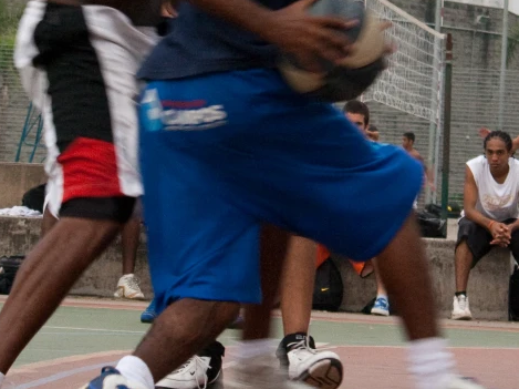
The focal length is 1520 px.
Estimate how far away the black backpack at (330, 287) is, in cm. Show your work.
Endpoints: (330, 256), (324, 311)
Physical size ≈ 39.0 cm
Apparent size = √((330 - 324)² + (311 - 256)²) = 55 px
Distance = focal length · physical size / apparent size = 1520 · 39.0 / 55 = 1077.8 cm
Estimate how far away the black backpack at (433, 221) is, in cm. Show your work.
Endpoints: (432, 203), (432, 238)
Physical size ≈ 28.9 cm
Apparent size = 238 - 203 = 35 px
Distance = focal length · physical size / apparent size = 1520 · 28.9 / 35 = 1255.1 cm
